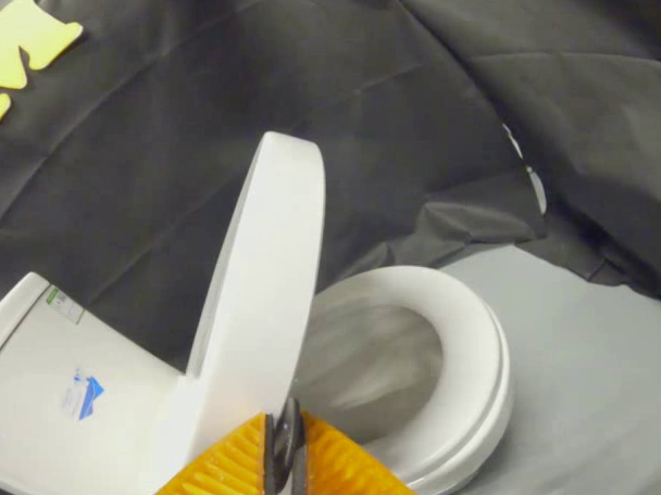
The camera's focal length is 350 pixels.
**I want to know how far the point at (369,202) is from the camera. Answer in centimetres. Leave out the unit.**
102

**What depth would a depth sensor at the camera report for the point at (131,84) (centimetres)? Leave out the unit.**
65

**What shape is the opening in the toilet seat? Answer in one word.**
Oval

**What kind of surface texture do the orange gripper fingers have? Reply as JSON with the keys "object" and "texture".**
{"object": "orange gripper fingers", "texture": "ridged"}

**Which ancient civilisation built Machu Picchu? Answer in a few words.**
The Inca civilisation

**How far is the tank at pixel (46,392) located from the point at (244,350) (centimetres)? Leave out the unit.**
39

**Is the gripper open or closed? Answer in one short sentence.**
The gripper looks closed or nearly closed.

